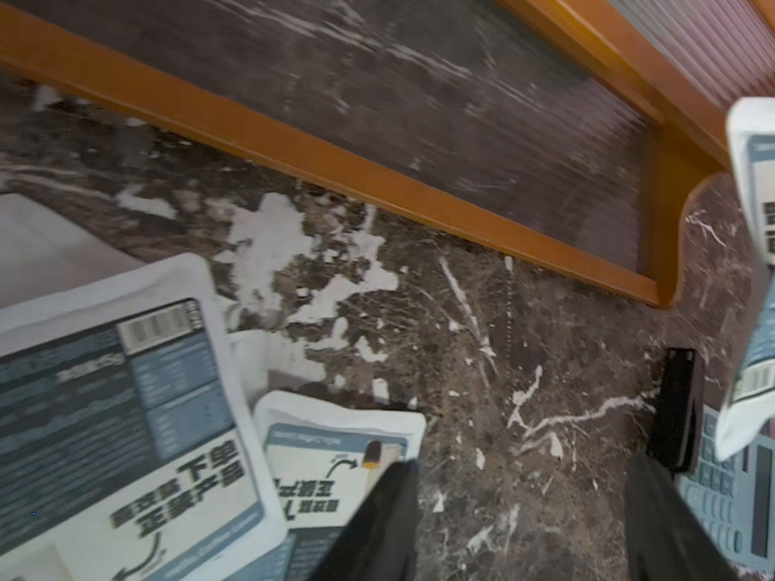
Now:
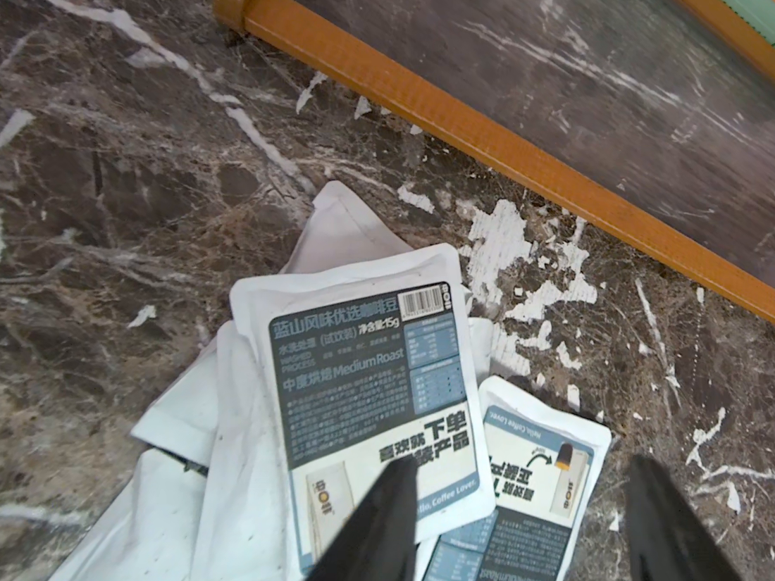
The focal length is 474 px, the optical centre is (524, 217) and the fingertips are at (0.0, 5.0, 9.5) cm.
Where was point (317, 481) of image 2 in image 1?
out of view
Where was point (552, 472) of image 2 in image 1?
[358, 475]
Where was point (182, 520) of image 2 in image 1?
out of view
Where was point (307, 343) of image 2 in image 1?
out of view
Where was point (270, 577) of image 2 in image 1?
out of view
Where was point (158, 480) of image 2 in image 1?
out of view
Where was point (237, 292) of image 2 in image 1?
out of view
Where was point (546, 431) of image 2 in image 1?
[348, 434]
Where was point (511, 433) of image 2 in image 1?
[304, 447]
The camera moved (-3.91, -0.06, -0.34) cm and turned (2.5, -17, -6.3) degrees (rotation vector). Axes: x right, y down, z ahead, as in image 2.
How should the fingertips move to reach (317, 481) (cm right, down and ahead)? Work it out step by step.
Same point in image 1: out of view, so can't triangulate
Depth by eye ~ 18.7 cm
Right of the camera ~ -8.2 cm
Down from the camera ~ 9.8 cm
From the fingertips = (right, down, depth) - fingertips = (-8.2, 9.8, 18.7) - (0.0, 5.0, 9.5) = (-8.2, 4.8, 9.2) cm
Between the fingers? no
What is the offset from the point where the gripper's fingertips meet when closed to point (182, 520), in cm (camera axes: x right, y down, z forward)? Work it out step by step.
Same point in image 1: out of view, so can't triangulate
Depth by eye ~ 18.6 cm
Right of the camera ~ -13.4 cm
Down from the camera ~ 11.2 cm
From the fingertips = (right, down, depth) - fingertips = (-13.4, 11.2, 18.6) - (0.0, 5.0, 9.5) = (-13.4, 6.2, 9.1) cm
Between the fingers? no
